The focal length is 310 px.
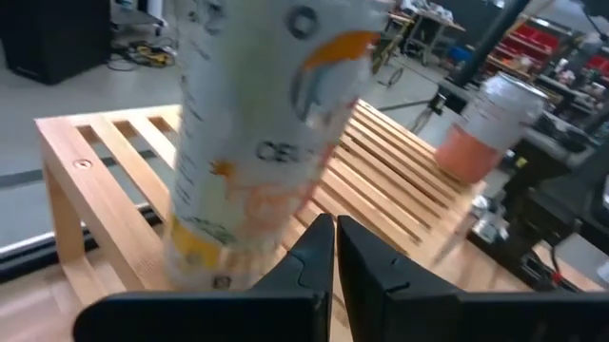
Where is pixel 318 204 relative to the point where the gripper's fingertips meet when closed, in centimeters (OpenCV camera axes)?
(-0.1, 0.5, 13.4)

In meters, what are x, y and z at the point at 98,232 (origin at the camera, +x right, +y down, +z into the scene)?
(-0.119, 0.033, 0.174)

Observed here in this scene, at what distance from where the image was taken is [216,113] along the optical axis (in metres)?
0.097

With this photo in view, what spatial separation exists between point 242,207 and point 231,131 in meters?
0.031

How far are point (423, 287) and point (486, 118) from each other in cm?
32.7

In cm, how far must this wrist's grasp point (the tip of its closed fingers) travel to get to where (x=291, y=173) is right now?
2.5

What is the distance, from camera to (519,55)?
4421mm

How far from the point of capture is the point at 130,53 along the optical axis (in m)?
2.507

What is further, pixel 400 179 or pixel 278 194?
pixel 400 179

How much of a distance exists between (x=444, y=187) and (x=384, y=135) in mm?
102

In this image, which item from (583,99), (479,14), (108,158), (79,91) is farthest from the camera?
(479,14)

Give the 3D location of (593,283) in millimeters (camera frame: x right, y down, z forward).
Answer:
(583, 224, 622)

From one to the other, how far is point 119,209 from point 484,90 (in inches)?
13.98

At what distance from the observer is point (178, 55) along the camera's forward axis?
278.7 cm

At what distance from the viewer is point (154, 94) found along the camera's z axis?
7.214 feet

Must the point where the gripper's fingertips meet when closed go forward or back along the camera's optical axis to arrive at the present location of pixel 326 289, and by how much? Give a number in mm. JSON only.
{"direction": "back", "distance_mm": 51}

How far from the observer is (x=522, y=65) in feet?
14.282

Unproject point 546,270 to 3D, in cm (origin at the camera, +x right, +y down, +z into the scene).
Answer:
(44.0, 17.8, 56.0)

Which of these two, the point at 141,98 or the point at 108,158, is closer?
the point at 108,158

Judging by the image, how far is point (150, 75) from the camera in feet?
7.812

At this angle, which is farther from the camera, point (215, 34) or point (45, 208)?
point (45, 208)

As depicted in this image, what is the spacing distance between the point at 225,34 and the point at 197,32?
11 millimetres

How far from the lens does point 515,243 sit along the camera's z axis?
1.801 feet

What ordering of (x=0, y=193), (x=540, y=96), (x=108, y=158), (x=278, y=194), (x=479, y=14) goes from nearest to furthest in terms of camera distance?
(x=278, y=194)
(x=108, y=158)
(x=540, y=96)
(x=0, y=193)
(x=479, y=14)

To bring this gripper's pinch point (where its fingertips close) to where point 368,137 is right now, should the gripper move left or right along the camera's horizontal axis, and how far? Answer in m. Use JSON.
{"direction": "right", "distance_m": 0.067}

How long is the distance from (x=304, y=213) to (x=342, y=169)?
0.284 ft

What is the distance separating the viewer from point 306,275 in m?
0.063
